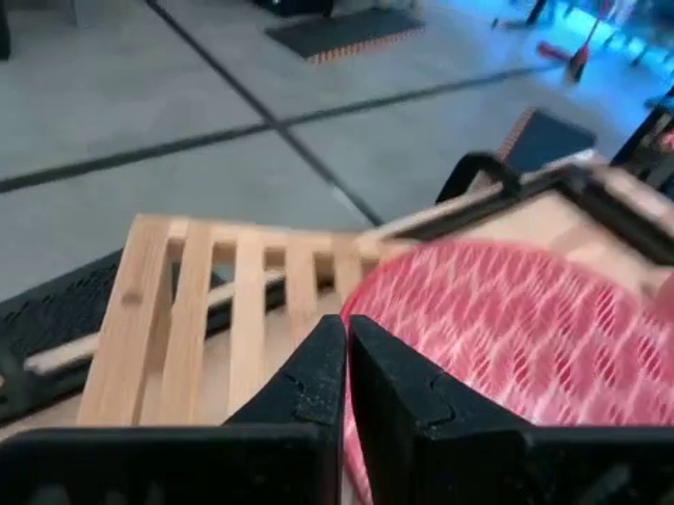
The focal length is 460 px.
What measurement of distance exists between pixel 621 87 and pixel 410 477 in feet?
14.763

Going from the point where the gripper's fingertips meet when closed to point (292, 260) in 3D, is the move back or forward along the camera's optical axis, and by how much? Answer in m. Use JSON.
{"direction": "forward", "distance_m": 0.148}

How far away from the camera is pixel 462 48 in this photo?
140.72 inches

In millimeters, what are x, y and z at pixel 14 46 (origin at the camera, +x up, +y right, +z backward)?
(1009, -1578, -2106)

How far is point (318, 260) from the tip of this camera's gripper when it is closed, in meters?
0.157

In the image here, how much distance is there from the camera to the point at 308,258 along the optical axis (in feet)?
0.853

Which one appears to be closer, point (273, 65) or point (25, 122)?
point (25, 122)

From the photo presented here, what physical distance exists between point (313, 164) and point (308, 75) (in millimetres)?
888

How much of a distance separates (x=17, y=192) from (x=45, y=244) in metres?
0.277

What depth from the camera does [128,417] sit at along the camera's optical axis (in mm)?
173

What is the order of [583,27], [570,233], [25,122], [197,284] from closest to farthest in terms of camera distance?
1. [197,284]
2. [570,233]
3. [25,122]
4. [583,27]

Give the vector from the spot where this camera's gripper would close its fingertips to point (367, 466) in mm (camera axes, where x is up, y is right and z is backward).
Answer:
(-21, 3, 23)

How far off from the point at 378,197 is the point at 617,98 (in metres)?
2.653

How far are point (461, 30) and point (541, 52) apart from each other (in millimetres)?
686

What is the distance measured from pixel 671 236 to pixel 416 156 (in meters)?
1.672

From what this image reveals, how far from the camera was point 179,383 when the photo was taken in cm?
19.1

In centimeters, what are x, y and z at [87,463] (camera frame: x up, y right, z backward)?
(-1.6, -1.9, -3.4)

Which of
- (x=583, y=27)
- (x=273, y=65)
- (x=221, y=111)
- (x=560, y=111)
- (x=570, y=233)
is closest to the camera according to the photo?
(x=570, y=233)

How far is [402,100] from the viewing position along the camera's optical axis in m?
2.700

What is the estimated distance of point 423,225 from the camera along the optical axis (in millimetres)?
549

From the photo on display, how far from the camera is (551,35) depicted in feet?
13.712

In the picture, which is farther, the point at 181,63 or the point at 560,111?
the point at 560,111

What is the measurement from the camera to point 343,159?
2.100 metres

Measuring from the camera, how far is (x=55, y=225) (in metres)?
1.419

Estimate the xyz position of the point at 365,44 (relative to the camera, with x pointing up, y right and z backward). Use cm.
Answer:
(144.5, 19.4, -317.4)

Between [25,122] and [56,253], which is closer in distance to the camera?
[56,253]

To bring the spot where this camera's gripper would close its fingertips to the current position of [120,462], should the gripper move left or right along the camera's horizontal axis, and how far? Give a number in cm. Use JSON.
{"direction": "left", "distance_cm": 1.9}
